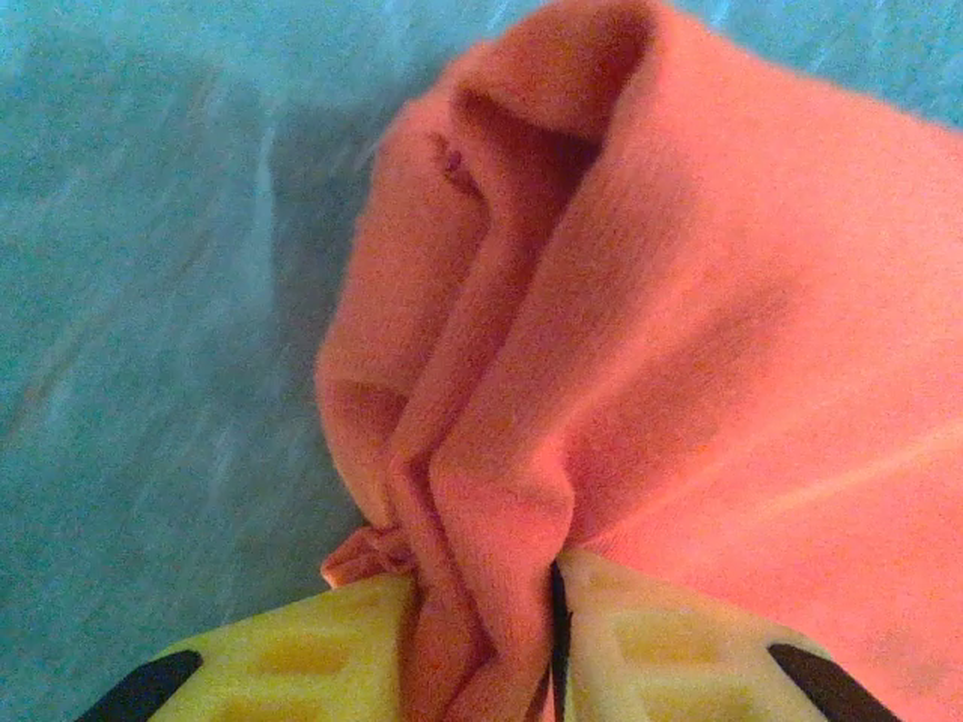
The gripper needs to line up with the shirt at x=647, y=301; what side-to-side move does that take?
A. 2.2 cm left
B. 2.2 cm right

B

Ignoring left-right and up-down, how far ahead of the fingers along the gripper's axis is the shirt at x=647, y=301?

0.6 cm

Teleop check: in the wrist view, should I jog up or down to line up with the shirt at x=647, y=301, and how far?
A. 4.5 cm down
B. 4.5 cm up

B

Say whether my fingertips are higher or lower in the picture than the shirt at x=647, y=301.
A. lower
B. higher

A

